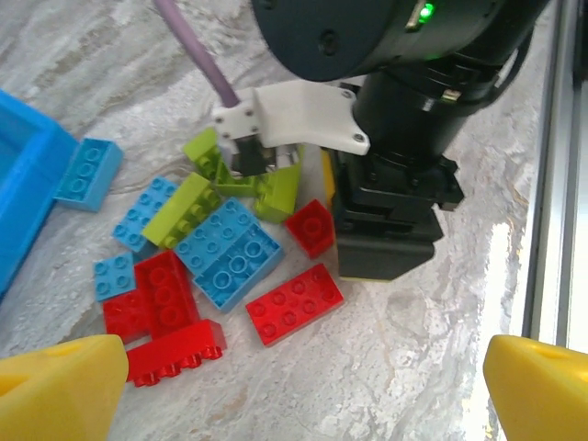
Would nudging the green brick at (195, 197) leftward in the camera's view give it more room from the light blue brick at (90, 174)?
no
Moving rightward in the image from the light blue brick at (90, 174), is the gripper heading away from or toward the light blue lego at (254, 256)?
toward
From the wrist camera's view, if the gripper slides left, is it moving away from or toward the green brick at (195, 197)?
toward
